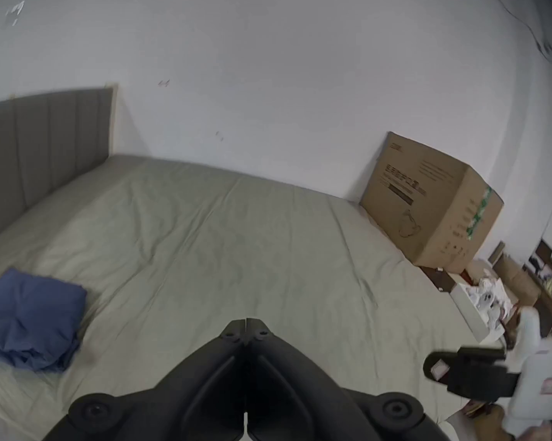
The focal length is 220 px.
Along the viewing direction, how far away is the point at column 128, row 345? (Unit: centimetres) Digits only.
25.5
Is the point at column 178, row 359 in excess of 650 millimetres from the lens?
no
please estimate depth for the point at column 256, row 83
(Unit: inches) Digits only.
36.8
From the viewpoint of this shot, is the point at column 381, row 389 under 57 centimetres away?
yes
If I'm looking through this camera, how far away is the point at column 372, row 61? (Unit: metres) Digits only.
0.927
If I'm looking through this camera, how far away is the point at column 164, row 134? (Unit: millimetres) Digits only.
971
